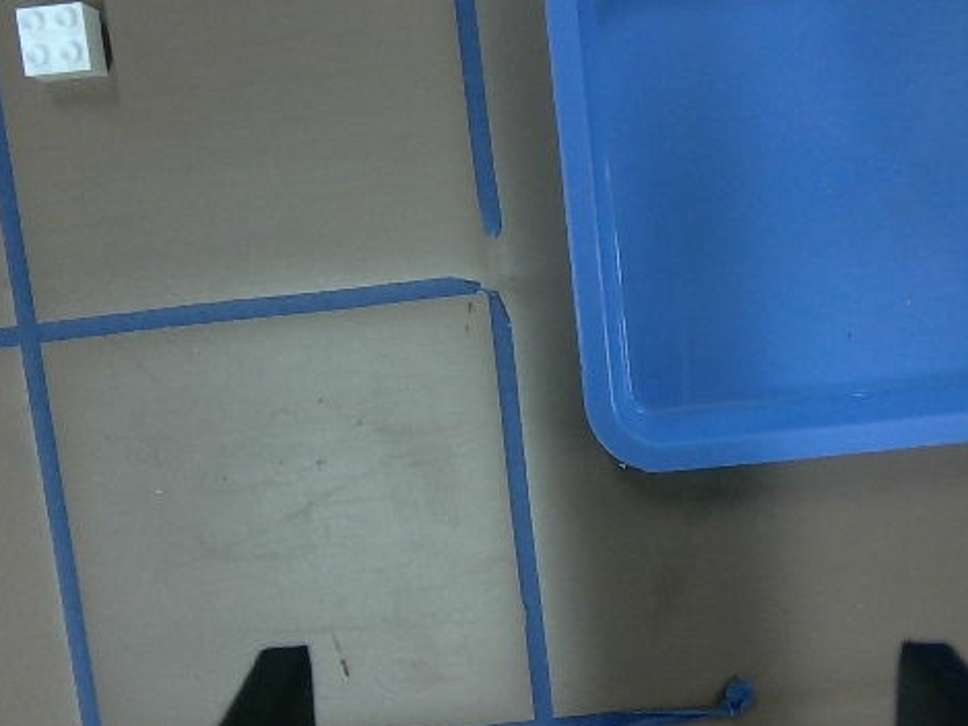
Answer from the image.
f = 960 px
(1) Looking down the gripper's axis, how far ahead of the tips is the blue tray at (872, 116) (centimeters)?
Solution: Approx. 33.2cm
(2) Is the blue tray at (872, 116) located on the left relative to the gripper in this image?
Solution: Nope
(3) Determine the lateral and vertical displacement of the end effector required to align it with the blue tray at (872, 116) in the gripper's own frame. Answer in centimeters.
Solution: 15.2cm to the right and 11.8cm up
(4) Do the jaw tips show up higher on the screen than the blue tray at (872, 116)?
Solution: Nope
